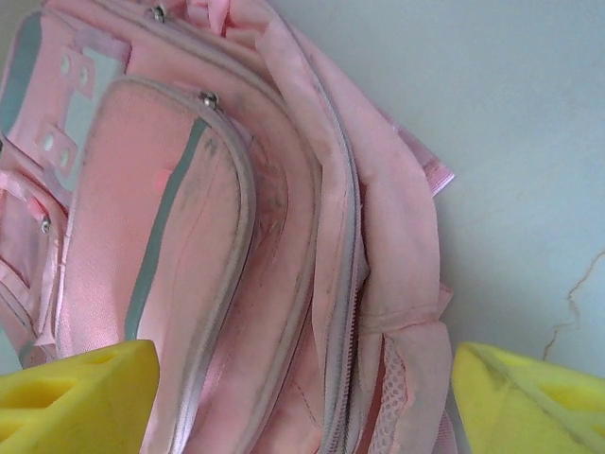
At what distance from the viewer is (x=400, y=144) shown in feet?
0.541

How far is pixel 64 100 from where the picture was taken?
27.9cm

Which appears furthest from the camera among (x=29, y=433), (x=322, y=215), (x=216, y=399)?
(x=216, y=399)

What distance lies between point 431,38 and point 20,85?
0.341 meters

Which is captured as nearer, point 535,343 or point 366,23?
point 535,343

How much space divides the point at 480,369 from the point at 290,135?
0.125 meters

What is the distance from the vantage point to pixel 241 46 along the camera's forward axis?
7.61 inches

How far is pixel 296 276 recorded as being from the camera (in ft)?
0.544

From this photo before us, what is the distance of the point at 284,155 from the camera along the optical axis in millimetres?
173

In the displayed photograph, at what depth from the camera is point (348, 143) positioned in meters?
0.154

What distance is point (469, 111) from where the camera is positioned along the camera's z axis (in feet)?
0.612

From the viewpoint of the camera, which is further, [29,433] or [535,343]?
[535,343]

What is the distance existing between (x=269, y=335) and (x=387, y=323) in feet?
0.181

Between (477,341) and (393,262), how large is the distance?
0.066 metres

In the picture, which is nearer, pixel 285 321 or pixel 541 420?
pixel 541 420

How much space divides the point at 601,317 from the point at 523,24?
0.451 feet

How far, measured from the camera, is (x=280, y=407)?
177 millimetres

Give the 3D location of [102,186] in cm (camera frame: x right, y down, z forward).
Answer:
(-12.1, -2.4, 22.5)

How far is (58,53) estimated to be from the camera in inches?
11.31

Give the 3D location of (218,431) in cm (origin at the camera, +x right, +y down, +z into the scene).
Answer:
(-4.2, 10.4, 18.8)

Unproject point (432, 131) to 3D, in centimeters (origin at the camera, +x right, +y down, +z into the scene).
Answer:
(7.0, -5.0, 19.6)

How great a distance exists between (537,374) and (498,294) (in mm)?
116

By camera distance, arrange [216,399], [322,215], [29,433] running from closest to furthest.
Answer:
[29,433]
[322,215]
[216,399]
